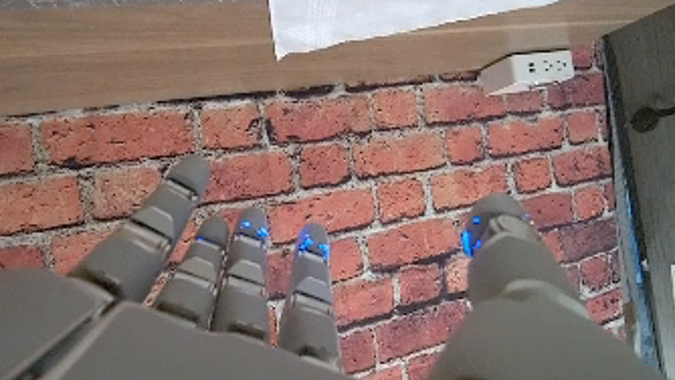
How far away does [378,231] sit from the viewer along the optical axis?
2.469 feet

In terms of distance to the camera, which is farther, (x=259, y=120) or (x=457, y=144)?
(x=457, y=144)

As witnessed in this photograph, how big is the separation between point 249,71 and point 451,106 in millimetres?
413

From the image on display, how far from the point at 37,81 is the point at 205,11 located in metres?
0.210

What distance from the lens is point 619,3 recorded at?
26.80 inches

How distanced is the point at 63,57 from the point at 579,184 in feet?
3.096

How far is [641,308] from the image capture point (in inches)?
79.75

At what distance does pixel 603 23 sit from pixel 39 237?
85.5 cm

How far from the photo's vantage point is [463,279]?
824mm

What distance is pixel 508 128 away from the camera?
2.973 ft

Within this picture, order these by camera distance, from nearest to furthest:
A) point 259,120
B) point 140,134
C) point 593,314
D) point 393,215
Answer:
point 140,134, point 259,120, point 393,215, point 593,314

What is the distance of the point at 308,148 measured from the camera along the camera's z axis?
0.708 meters

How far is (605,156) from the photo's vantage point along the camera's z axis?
1.025 meters

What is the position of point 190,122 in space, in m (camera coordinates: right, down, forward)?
(-0.211, -0.087, 0.627)

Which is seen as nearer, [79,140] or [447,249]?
[79,140]

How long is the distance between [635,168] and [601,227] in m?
1.187

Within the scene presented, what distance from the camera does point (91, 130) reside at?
0.565m

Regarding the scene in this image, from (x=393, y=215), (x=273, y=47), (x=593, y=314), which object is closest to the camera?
(x=273, y=47)

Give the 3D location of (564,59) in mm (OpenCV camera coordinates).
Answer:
(391, -206, 861)

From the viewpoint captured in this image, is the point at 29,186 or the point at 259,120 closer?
the point at 29,186

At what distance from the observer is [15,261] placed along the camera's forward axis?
50.7cm

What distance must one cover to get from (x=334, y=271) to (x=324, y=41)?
0.326m

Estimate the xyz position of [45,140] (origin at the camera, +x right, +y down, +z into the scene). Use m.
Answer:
(-0.374, -0.058, 0.539)
